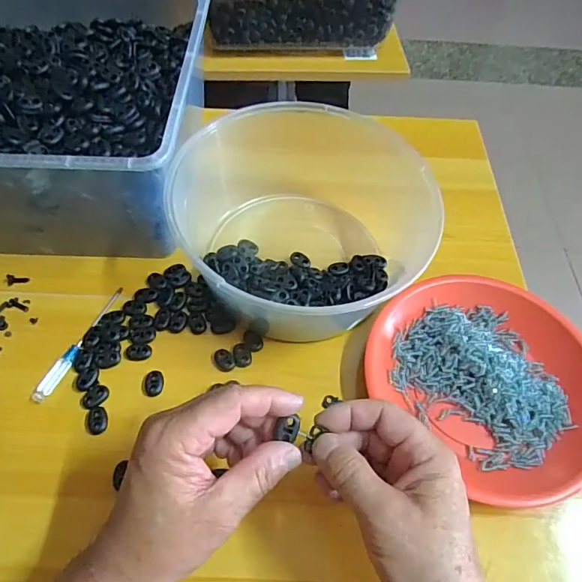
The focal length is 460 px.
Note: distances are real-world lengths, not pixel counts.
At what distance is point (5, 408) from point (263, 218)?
292mm

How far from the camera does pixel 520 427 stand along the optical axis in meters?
0.369

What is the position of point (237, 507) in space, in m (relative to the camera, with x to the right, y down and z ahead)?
(-0.029, 0.117, 0.249)

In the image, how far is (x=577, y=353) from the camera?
0.389 m

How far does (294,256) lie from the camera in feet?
1.500

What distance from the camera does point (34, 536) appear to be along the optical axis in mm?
325

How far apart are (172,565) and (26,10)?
1.909 feet

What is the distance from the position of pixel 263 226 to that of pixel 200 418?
0.270 metres

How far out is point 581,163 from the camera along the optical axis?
4.620ft

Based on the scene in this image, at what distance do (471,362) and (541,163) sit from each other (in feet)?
4.403

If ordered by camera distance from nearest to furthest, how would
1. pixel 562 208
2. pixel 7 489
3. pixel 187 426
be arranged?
pixel 187 426 < pixel 7 489 < pixel 562 208

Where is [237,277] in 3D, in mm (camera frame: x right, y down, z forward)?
(-48, -12, 415)

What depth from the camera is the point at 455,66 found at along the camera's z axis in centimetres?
162.7

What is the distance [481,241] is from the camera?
19.81 inches

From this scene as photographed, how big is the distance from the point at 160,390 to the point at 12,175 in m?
0.211

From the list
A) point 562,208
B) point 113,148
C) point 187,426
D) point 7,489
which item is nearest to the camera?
point 187,426

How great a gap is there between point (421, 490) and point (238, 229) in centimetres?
31.1

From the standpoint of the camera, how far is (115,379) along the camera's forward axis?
390 millimetres

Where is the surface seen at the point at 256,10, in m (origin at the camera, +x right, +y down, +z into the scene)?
(-0.046, -0.376, 0.617)

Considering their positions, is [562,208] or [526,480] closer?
[526,480]

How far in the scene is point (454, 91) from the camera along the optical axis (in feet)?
5.042

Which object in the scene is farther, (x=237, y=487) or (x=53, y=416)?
(x=53, y=416)

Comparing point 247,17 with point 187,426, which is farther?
point 247,17
